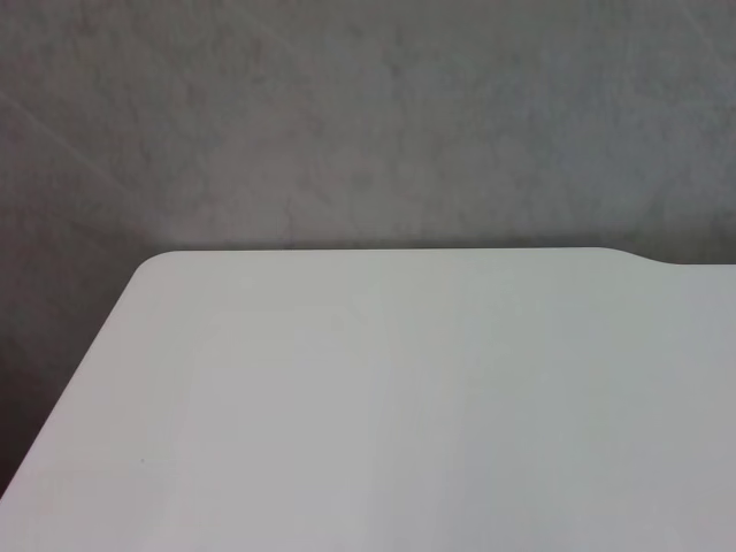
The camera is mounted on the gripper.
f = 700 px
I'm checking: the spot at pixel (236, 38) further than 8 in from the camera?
Yes
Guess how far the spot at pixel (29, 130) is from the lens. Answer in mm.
Looks like 581 mm.
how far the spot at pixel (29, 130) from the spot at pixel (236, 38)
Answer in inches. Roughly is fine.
roughly 8 in
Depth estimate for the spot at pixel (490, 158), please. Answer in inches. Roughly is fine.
Looks like 22 in.
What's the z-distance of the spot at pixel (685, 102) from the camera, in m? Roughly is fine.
The camera is 0.51 m from the spot at pixel (685, 102).
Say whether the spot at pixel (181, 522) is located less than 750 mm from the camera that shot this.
Yes
